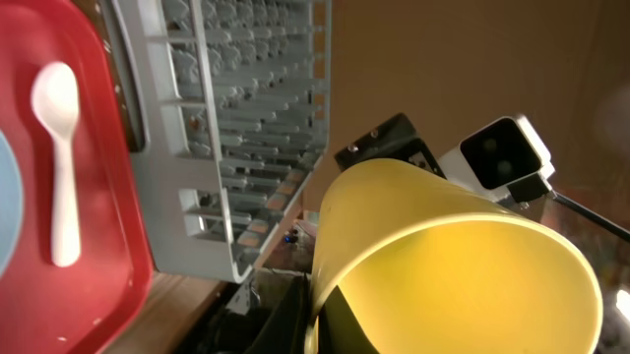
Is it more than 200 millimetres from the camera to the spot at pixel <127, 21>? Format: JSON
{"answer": true}
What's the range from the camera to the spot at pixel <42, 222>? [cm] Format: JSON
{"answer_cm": 24}
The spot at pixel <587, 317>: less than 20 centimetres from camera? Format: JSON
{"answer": true}
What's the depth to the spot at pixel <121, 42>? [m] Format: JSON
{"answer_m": 0.26}
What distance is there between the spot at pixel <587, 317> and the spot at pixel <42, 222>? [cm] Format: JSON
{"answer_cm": 32}
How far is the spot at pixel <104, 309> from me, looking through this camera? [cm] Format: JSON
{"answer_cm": 31}
